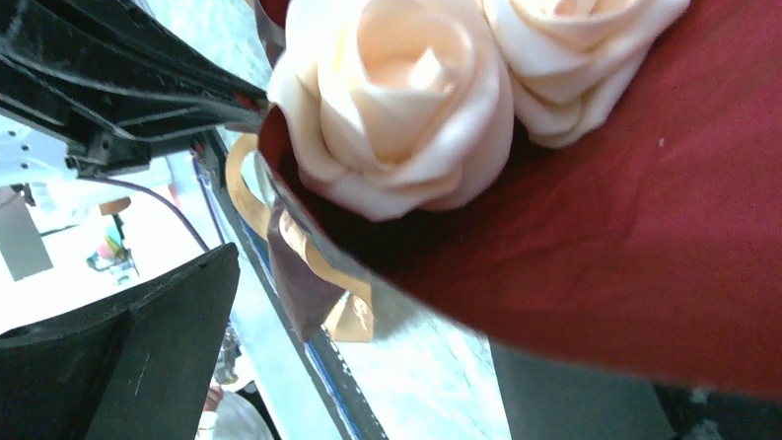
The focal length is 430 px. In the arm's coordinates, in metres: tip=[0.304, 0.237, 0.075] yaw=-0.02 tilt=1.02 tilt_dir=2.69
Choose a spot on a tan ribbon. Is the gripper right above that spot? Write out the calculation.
Tan ribbon: pixel (359, 330)
Going straight down, the gripper lands at: (480, 205)
Offset right in the image ≈ -0.088 m
Offset up in the image ≈ -0.143 m
Image right, in the arm's axes = (cos(yaw), sin(yaw)) = (cos(-0.02), sin(-0.02)) = (1.000, -0.020)
Image up, in the arm's axes = (-sin(yaw), cos(yaw)) = (0.020, 1.000)
Move = offset right × image right + offset up × image up = -0.088 × (1.000, -0.020) + (-0.143) × (0.020, 1.000) = (-0.091, -0.141) m
New position = tip + move = (0.304, 0.237) + (-0.091, -0.141) = (0.213, 0.096) m
Length of the move = √((-0.091)² + (-0.141)²) = 0.168 m
Lined up (within 0.02 m)? 0.168 ≥ 0.02, so no
